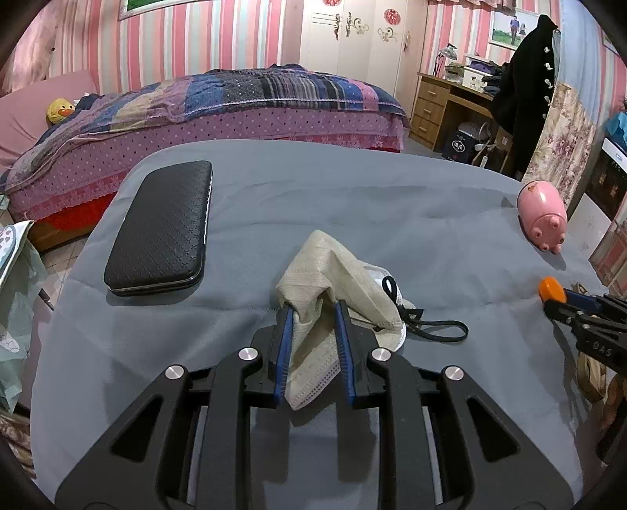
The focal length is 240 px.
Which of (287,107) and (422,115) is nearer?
(287,107)

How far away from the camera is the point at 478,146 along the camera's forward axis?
160.1 centimetres

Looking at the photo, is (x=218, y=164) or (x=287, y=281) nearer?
(x=287, y=281)

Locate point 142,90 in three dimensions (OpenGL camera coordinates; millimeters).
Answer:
(-1465, 1370, -1340)

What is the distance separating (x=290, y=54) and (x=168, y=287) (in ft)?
9.101

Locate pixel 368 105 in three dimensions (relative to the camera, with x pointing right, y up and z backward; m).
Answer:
(0.247, 0.651, -0.937)

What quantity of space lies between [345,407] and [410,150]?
2196 mm

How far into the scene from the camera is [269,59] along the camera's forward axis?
210.4cm

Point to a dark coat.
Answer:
[529,75]

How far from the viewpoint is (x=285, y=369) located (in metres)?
0.072

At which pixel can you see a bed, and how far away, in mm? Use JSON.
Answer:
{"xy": [220, 114], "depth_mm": 748}

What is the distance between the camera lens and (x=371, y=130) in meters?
1.033

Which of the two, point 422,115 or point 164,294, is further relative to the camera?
point 422,115

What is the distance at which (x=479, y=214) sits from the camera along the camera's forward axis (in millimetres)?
235

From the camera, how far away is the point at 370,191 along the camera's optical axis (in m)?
0.228

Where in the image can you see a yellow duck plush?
[60,111]

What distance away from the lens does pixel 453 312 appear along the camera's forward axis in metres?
0.144

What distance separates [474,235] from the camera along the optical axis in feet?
0.673

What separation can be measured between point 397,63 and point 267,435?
10.265ft

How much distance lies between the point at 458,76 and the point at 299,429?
9.222ft
